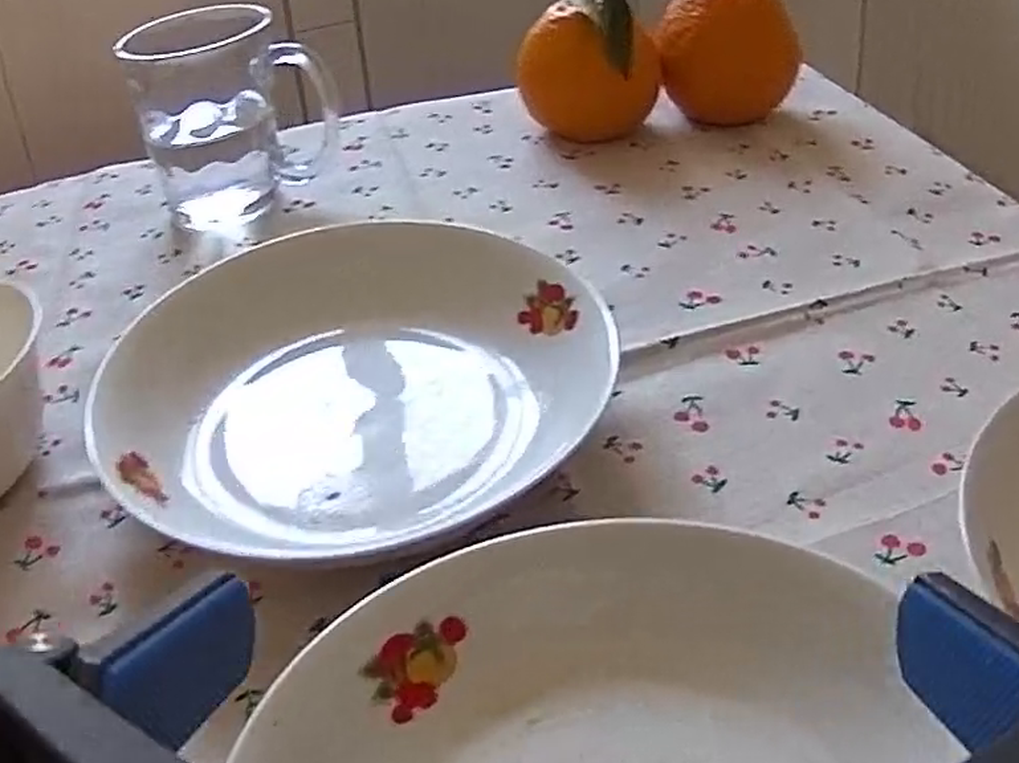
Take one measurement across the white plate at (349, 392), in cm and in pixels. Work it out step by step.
Actual size ≈ 18.0 cm
Edge pixels: (87, 448), (616, 336)
Apparent size = √((616 − 87)² + (448 − 336)²) = 541 px
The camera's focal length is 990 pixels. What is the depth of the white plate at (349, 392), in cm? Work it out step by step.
Depth = focal length × actual size / apparent size = 990 × 18.0 / 541 = 32.9 cm
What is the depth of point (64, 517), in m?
0.306
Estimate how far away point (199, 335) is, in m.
0.356
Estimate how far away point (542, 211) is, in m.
0.472
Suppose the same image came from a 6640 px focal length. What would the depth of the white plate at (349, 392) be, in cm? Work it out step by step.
Depth = focal length × actual size / apparent size = 6640 × 18.0 / 541 = 220.9 cm
